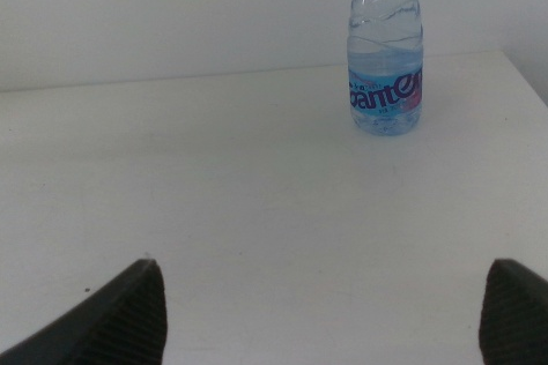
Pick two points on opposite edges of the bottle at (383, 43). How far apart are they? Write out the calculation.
True size ≈ 6.1 cm
Opposite edges: (348, 43), (422, 43)
Size in pixels = 422 − 348 = 74 px
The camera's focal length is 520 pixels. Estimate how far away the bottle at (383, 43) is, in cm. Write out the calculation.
Depth = focal length × true size / size in pixels = 520 × 6.1 / 74 = 42.9 cm
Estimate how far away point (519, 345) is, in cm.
10.0
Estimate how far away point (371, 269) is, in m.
0.331
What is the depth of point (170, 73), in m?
0.631
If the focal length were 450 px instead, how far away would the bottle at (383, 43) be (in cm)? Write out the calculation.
Depth = focal length × true size / size in pixels = 450 × 6.1 / 74 = 37.1 cm
